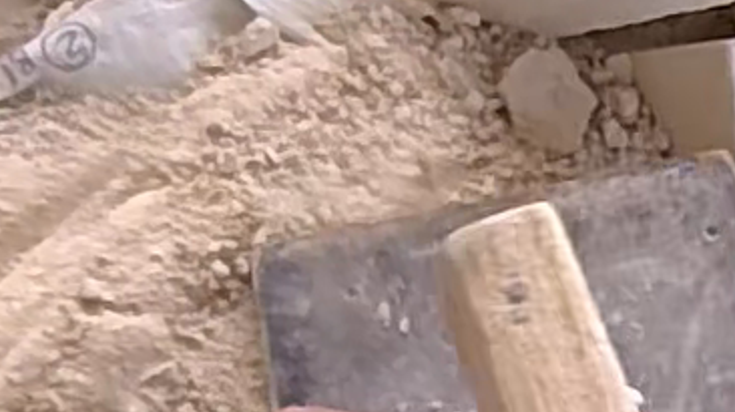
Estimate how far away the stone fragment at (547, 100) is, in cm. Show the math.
Edges: (518, 56), (580, 149)
Actual span ≈ 6.3 cm
Span in pixels = sqrt((580 - 518)^2 + (149 - 56)^2) = 112 px
Focal length ≈ 1270 px
Depth = focal length * actual span / span in pixels = 1270 * 6.3 / 112 = 71.4 cm
